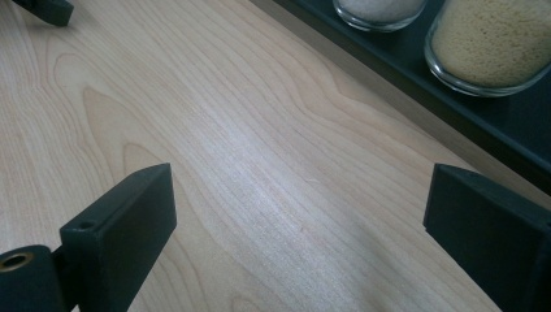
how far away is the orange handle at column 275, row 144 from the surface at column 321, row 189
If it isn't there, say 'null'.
null
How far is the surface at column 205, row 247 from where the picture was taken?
112 mm.
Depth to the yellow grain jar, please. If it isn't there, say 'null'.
116 mm.
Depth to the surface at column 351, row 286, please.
105 mm.
